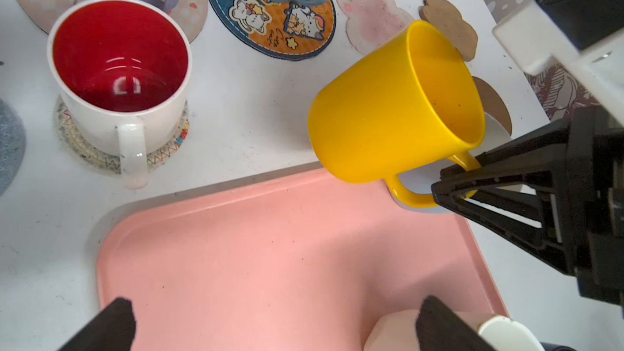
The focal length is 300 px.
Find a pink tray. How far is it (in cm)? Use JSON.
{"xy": [262, 274], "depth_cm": 25.7}
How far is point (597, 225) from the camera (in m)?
0.143
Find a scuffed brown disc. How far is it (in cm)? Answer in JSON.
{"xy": [439, 12], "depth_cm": 52.2}
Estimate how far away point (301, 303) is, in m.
0.261
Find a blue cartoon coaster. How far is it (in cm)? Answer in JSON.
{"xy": [288, 31], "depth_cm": 37.5}
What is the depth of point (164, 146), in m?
0.262
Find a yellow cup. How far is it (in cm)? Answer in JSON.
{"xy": [397, 116], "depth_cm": 17.5}
